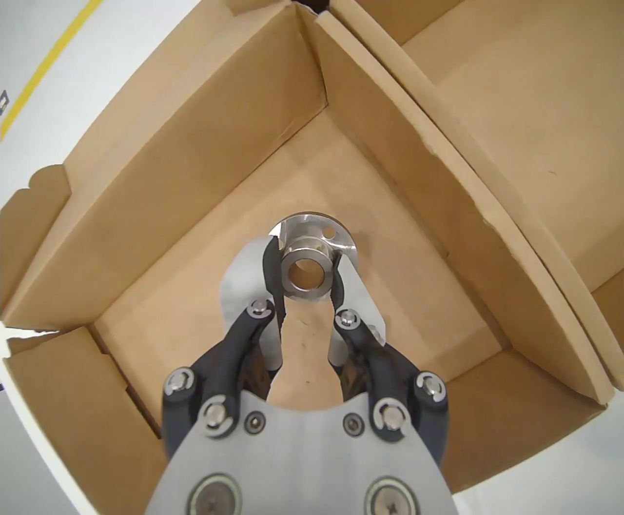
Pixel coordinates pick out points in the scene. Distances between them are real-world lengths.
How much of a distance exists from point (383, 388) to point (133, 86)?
0.392 meters

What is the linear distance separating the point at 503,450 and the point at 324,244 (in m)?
0.131

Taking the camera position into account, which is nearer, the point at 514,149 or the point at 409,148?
the point at 409,148

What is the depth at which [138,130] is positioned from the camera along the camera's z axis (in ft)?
0.435

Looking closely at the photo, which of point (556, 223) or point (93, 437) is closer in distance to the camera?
point (556, 223)

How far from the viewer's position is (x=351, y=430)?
2.26 inches

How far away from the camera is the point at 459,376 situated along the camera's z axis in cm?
15.0

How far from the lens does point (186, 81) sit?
122 millimetres

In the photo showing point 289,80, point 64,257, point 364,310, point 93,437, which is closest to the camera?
point 364,310

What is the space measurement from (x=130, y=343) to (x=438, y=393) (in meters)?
0.252

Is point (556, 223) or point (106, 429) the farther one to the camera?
point (106, 429)

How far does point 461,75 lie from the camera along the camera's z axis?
141 mm

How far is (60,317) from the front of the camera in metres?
0.191

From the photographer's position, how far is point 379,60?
9.2cm

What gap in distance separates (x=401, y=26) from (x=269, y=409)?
20.8 centimetres

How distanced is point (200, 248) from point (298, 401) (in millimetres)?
144

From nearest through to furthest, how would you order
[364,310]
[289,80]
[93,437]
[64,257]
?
[364,310], [289,80], [64,257], [93,437]

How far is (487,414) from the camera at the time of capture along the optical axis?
0.118 meters

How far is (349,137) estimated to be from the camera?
156mm

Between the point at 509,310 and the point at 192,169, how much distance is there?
200 mm

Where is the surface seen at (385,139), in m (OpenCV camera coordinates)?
(0.042, -0.063, 0.118)

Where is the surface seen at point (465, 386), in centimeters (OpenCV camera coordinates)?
(10.2, 7.9, 14.2)

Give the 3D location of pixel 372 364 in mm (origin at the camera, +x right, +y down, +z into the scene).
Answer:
(21, 32, 72)
